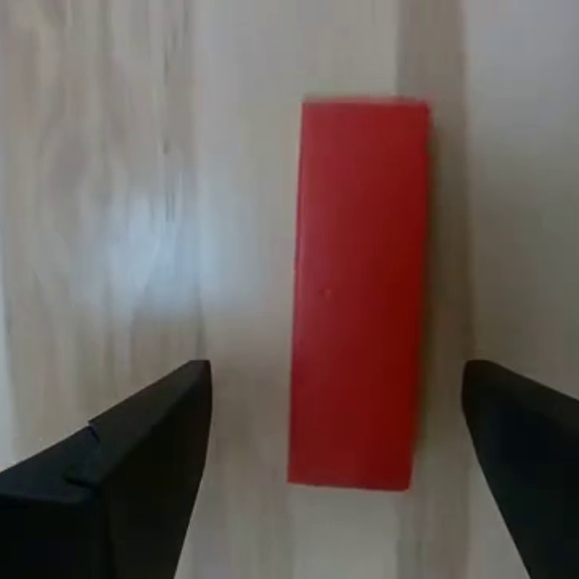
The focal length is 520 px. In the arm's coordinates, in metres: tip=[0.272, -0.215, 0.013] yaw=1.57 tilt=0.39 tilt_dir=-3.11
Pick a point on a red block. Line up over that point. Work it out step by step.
Red block: at (364, 135)
Spot straight below the gripper: (332, 385)
Offset right in the picture ~ 0.005 m
Offset up in the picture ~ 0.049 m
Picture right, in the arm's axes = (cos(yaw), sin(yaw)) = (cos(1.57), sin(1.57)) = (0.001, 1.000)
Picture up, in the arm's axes = (-sin(yaw), cos(yaw)) = (-1.000, 0.001)
Move = offset right * picture right + offset up * picture up = 0.005 * (0.001, 1.000) + 0.049 * (-1.000, 0.001) = (-0.049, 0.005) m
Goal = tip + move = (0.272, -0.215) + (-0.049, 0.005) = (0.223, -0.210) m
Length of the move = sqrt((-0.049)**2 + 0.005**2) = 0.049 m
Lined up to begin with (within 0.02 m)? 0.049 >= 0.02, so no
